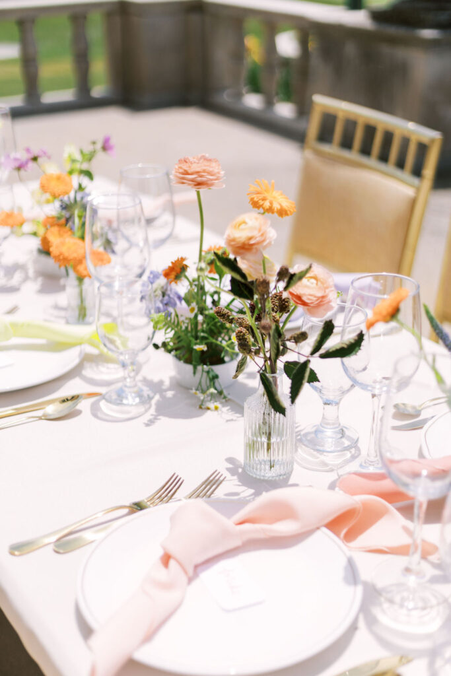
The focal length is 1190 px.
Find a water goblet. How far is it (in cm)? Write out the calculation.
Location: (382, 345)
Opposite edges: (370, 470), (390, 274)
Apparent size = sqrt((390 - 370)^2 + (470 - 274)^2) = 197 px
True size: about 19.2 cm
Distance = focal length * true size / apparent size = 1190 * 19.2 / 197 = 116.0 cm
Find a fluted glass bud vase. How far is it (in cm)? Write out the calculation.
Location: (269, 434)
Opposite edges: (269, 478), (271, 374)
Apparent size = sqrt((271 - 269)^2 + (478 - 374)^2) = 104 px
True size: about 10.2 cm
Distance = focal length * true size / apparent size = 1190 * 10.2 / 104 = 116.7 cm
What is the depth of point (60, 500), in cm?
115.6
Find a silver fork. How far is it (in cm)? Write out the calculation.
Location: (131, 507)
Opposite edges: (9, 552), (182, 482)
Apparent size = sqrt((182 - 9)^2 + (552 - 482)^2) = 187 px
True size: about 17.7 cm
Distance = focal length * true size / apparent size = 1190 * 17.7 / 187 = 112.6 cm
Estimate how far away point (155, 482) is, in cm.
118.0
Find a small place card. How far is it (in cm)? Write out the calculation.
Location: (230, 584)
Opposite edges: (197, 566), (261, 602)
Apparent size = sqrt((261 - 197)^2 + (602 - 566)^2) = 73 px
True size: about 6.3 cm
Distance = focal length * true size / apparent size = 1190 * 6.3 / 73 = 102.7 cm
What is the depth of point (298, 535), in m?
1.073
